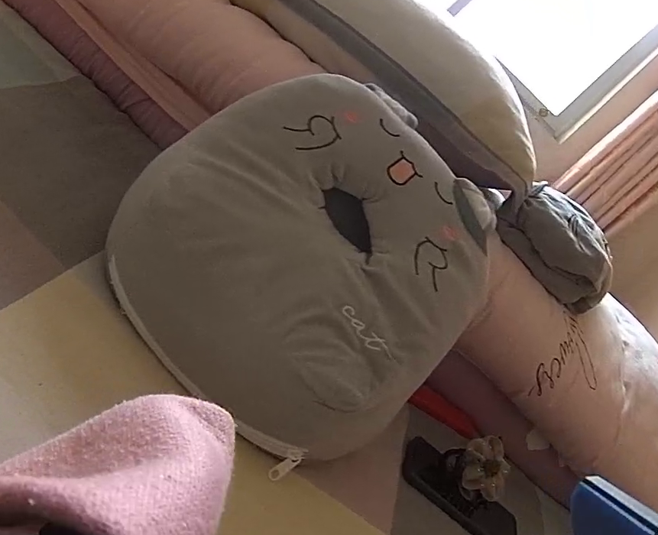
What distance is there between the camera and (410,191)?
21.01 inches

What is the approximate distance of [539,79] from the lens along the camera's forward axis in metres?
2.24

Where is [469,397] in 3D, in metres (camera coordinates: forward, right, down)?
(0.674, 0.173, 0.159)

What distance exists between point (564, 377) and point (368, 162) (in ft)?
1.13

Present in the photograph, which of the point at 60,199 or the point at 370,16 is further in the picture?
the point at 370,16

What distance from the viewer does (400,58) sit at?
2.172 feet

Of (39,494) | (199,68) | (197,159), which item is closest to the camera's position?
(39,494)

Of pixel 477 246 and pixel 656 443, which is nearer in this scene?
pixel 477 246

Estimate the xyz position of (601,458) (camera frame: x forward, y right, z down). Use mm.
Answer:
(641, 348, 239)

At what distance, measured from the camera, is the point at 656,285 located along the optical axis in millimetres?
2073

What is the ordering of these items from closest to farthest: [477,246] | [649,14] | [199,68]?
[477,246] < [199,68] < [649,14]

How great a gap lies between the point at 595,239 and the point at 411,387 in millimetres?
359

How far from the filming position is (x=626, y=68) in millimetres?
2091

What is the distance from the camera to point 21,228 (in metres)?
0.42

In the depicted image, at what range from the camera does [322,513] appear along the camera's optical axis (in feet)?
1.37

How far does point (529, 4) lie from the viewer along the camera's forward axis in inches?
84.47

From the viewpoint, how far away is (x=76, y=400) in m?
0.34

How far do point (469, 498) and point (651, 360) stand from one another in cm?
43.4

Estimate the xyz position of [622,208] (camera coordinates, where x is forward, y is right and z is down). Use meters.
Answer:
(2.089, 1.175, -0.271)

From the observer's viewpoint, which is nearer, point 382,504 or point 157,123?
point 382,504

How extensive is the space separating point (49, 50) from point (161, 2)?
0.565ft

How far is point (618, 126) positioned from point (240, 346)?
2.12 m

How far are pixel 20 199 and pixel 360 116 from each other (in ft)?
1.05
